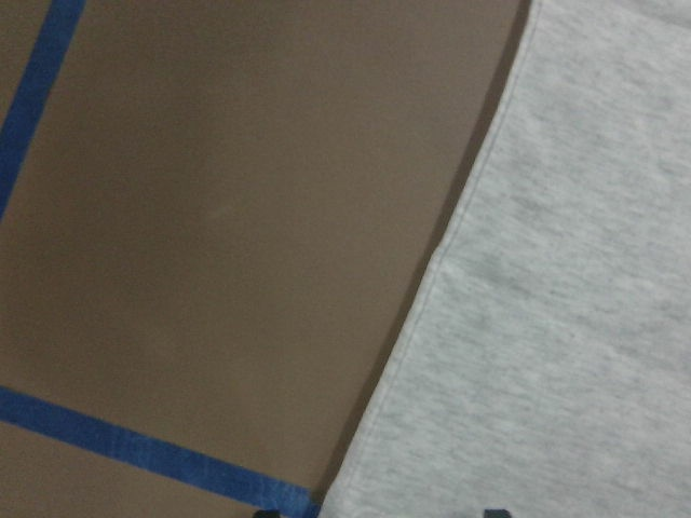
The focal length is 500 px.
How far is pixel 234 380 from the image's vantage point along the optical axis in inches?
6.11

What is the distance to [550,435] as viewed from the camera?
157mm

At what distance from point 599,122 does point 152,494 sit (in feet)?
0.597

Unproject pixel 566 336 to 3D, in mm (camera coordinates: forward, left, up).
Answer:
(158, -69, -23)

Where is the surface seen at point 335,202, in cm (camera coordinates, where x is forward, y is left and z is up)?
(15.7, 0.3, 1.9)

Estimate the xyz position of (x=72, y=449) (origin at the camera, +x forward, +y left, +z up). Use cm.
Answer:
(15.2, 8.3, -5.7)

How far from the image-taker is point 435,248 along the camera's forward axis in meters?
0.158

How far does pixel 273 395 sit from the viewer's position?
155 mm

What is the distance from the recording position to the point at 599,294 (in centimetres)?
15.9

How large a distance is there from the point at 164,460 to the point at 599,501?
136 mm

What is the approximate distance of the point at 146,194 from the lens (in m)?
0.156

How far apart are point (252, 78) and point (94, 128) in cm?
5.1

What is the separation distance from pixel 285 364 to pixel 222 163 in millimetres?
65

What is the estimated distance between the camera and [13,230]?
15.4 centimetres

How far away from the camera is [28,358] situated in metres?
0.153

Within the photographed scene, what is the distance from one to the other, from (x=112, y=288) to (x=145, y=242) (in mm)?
17

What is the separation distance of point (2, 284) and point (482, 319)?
148 mm

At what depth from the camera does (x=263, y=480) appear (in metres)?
0.155
